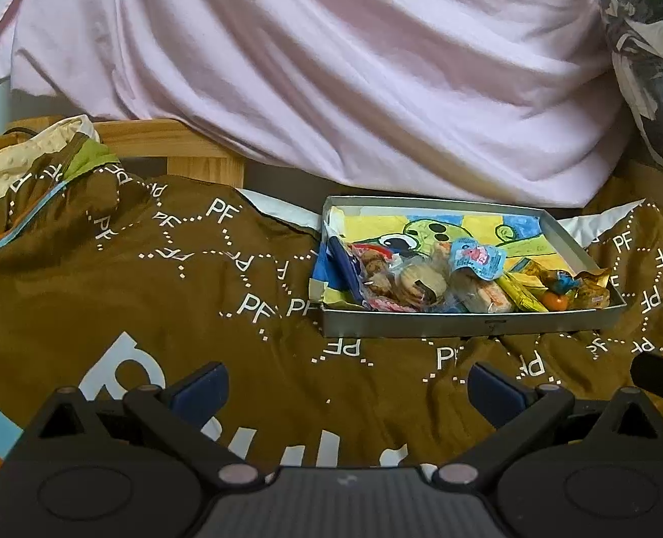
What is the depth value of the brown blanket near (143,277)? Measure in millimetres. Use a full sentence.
The camera sees the brown blanket near (143,277) at a depth of 285 millimetres.
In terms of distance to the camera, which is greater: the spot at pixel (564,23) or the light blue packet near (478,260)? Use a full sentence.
Ranking the spot at pixel (564,23) and the light blue packet near (478,260) by depth, the farther comes out as the spot at pixel (564,23).
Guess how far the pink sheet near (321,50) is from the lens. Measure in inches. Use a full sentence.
Measured from the camera, the pink sheet near (321,50) is 16.6 inches away.
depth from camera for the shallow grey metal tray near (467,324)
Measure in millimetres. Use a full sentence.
The shallow grey metal tray near (467,324) appears at a camera distance of 334 millimetres.
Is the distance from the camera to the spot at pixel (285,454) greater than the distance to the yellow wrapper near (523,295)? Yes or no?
No
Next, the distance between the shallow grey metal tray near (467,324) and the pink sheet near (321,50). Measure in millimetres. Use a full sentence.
The real-world distance between the shallow grey metal tray near (467,324) and the pink sheet near (321,50) is approximately 372 millimetres.
